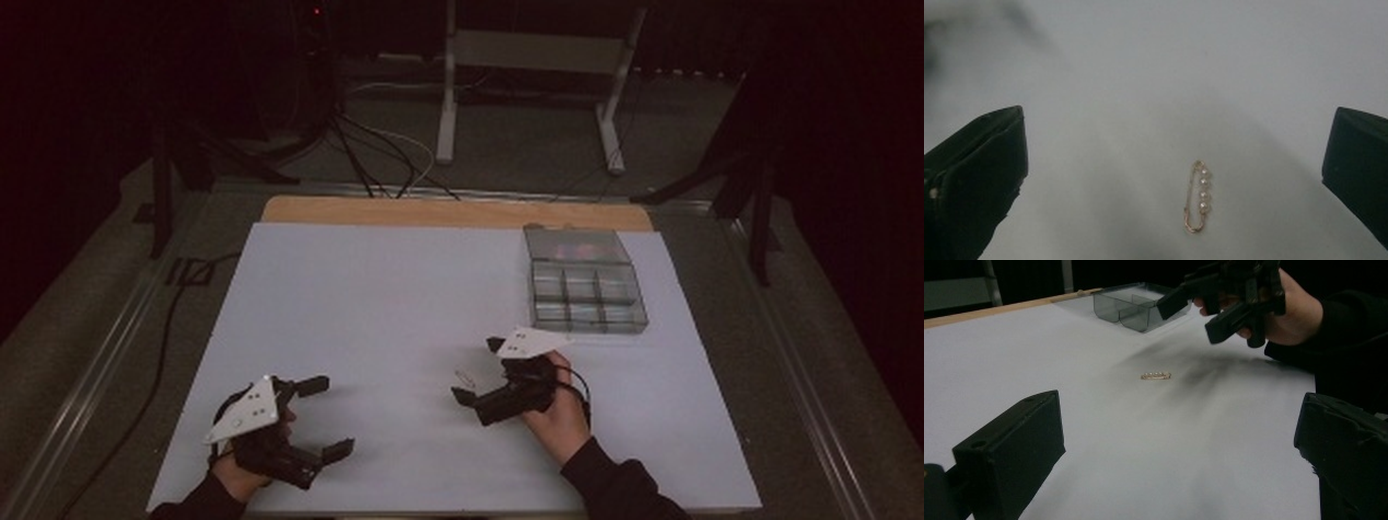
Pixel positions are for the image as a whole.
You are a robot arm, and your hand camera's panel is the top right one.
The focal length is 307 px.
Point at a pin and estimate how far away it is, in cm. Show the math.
Position in the image: (1197, 205)
Edge pixels: (1198, 161), (1198, 232)
Size in the image = 232 - 161 = 71 px
Actual size: about 3.8 cm
Depth = focal length * actual size / size in the image = 307 * 3.8 / 71 = 16.4 cm
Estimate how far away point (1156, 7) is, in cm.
27.4
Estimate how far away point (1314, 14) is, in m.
0.25
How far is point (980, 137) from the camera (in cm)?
6.4
